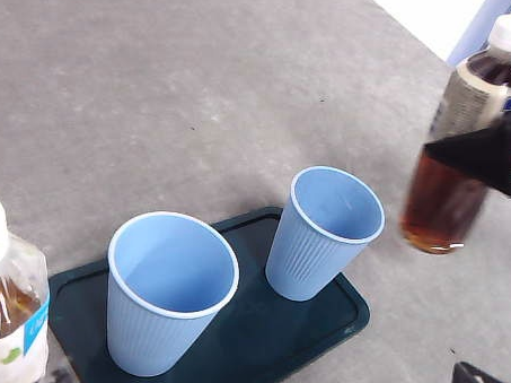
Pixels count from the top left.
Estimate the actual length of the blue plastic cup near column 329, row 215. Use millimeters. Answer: Roughly 121 millimeters at its longest.
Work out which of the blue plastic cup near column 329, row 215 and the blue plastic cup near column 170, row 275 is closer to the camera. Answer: The blue plastic cup near column 170, row 275 is the nearer one.
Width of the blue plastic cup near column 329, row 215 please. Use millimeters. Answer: Around 73 millimeters, I'd say.
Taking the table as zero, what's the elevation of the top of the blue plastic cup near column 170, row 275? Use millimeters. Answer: It reaches 114 millimeters.
